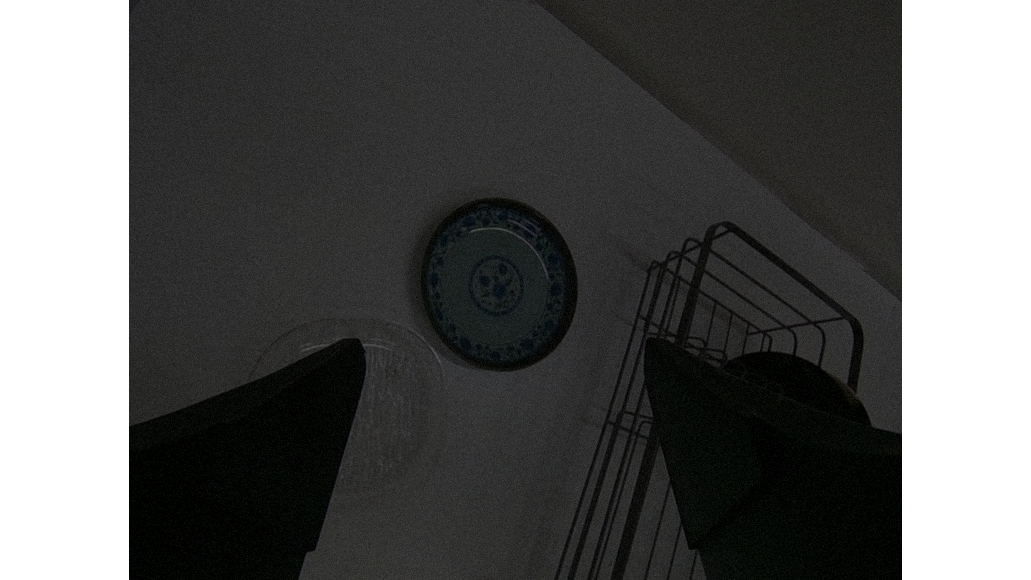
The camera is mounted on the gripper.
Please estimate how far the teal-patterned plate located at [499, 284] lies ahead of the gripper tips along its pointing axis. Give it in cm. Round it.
approximately 19 cm
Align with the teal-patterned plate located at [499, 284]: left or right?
left
